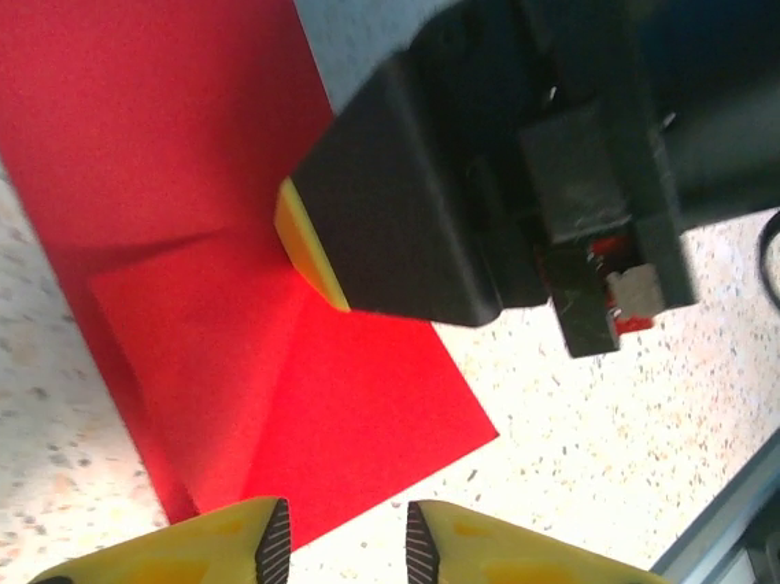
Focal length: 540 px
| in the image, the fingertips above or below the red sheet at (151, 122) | Below. |
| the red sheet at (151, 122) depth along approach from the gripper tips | 0.09 m. |
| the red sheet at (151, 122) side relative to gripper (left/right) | Left. |
